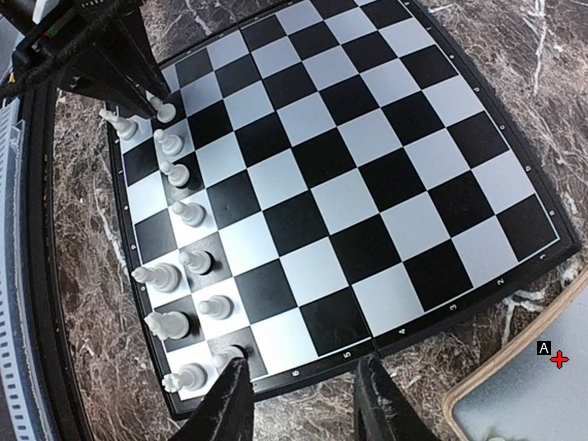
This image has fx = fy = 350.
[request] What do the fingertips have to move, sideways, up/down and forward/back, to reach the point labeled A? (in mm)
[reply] 161 millimetres right, 77 millimetres down and 42 millimetres forward
